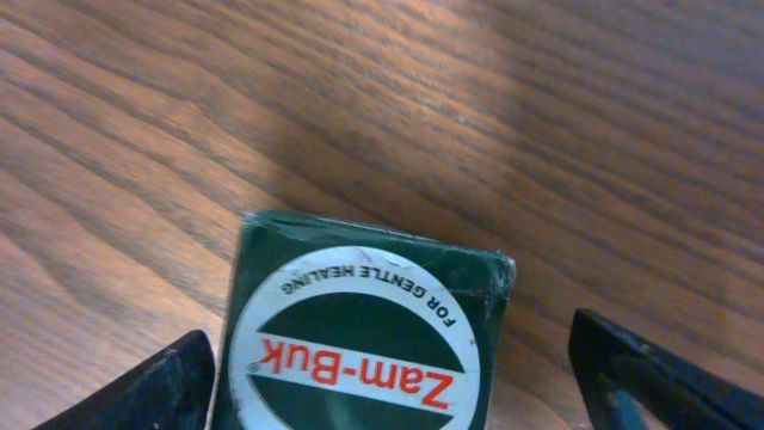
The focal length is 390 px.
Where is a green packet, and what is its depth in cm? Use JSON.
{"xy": [367, 308], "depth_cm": 8.5}
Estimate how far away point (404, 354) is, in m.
0.085
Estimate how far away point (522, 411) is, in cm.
10.9
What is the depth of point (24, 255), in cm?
12.2
